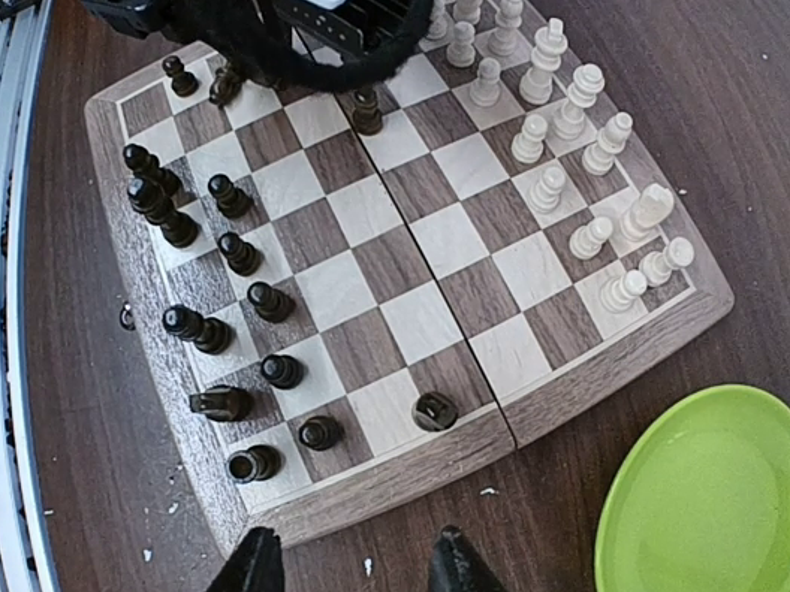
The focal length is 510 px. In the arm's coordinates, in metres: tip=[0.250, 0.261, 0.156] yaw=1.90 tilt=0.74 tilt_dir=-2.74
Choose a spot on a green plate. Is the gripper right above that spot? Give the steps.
Green plate: at (720, 522)
Going straight down, the gripper lands at: (374, 493)
Error right in the picture ~ 0.185 m
Error up in the picture ~ -0.040 m
Picture right, in the arm's axes = (cos(yaw), sin(yaw)) = (cos(1.90), sin(1.90)) = (-0.323, 0.946)
Picture up, in the arm's axes = (-sin(yaw), cos(yaw)) = (-0.946, -0.323)
Move = error right * picture right + error up * picture up = 0.185 * (-0.323, 0.946) + (-0.040) * (-0.946, -0.323) = (-0.022, 0.188) m
New position = tip + move = (0.250, 0.261) + (-0.022, 0.188) = (0.228, 0.449) m
Length of the move = sqrt((-0.022)**2 + 0.188**2) = 0.189 m
Lined up (within 0.02 m)? 0.189 >= 0.02, so no
